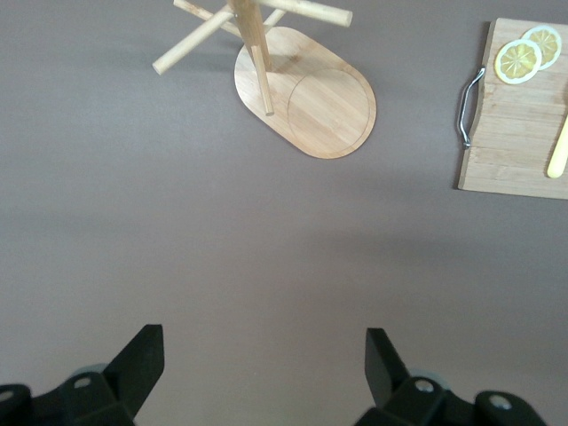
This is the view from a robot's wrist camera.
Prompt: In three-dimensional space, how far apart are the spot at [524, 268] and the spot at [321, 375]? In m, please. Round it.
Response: ~0.38 m

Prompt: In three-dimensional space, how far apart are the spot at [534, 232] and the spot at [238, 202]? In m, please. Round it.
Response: ~0.48 m

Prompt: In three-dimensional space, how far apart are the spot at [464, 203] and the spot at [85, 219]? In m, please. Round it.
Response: ~0.60 m

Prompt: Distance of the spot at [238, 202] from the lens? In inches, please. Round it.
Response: ~21 in

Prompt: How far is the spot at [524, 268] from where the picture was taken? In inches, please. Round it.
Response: ~22 in

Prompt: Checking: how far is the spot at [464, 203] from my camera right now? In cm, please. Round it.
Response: ~54 cm

